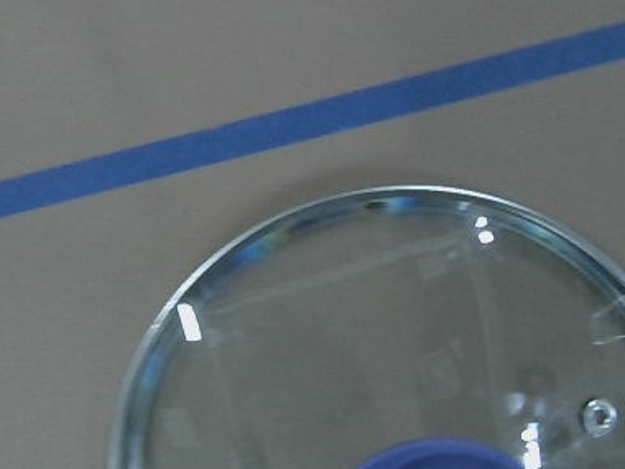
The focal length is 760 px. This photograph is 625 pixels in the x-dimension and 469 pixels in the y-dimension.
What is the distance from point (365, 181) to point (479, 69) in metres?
0.05

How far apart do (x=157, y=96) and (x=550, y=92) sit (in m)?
0.11

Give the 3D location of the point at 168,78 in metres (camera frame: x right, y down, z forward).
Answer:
(-0.041, -0.045, 0.221)

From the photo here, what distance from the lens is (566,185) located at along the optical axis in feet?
0.74

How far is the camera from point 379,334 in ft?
0.78

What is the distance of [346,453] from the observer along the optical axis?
24.1cm

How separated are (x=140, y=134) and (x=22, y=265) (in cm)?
5.2

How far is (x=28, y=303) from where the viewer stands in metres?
0.23

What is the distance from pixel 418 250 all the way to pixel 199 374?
0.254ft

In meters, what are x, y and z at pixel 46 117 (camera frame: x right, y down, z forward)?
(-0.076, -0.034, 0.222)

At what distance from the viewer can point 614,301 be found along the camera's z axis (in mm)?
233

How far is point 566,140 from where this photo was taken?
0.22m

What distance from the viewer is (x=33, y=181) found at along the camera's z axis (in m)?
0.22

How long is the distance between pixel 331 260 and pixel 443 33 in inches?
2.94

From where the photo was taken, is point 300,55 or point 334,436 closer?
point 300,55

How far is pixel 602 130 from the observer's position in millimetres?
222

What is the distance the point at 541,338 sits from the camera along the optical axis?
0.772 feet

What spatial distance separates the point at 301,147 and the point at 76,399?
4.03 inches

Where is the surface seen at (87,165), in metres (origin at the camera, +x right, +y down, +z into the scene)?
(-0.065, -0.020, 0.224)
